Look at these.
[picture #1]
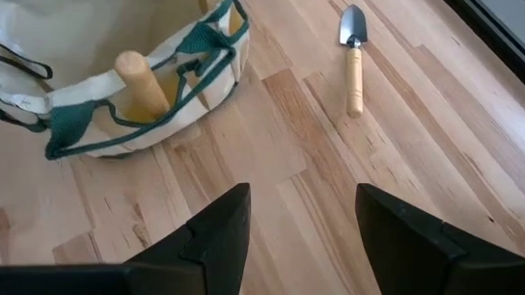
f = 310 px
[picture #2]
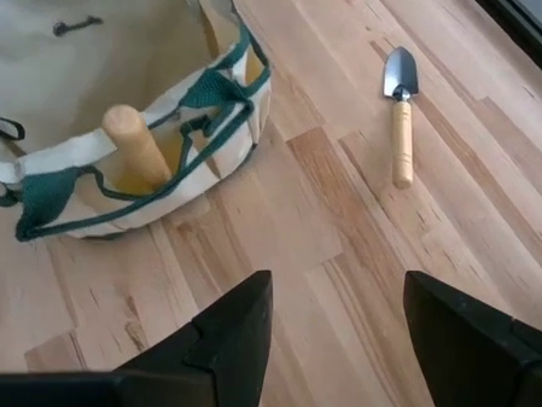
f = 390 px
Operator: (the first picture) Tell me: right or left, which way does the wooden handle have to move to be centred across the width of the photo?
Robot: right
